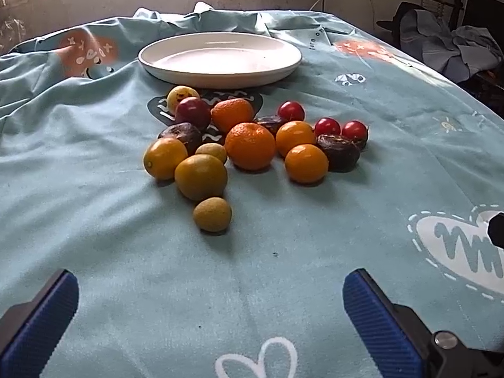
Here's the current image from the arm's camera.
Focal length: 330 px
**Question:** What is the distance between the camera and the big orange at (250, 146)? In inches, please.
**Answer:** 11 inches

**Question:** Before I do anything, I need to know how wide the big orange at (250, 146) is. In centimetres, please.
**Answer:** 5 centimetres

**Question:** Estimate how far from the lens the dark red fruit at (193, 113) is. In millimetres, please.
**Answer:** 339 millimetres

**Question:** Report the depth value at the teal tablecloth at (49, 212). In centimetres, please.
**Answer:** 25 centimetres

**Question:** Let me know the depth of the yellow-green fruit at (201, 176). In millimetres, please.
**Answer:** 253 millimetres

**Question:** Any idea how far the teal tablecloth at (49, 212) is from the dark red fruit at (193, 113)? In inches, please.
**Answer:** 7 inches

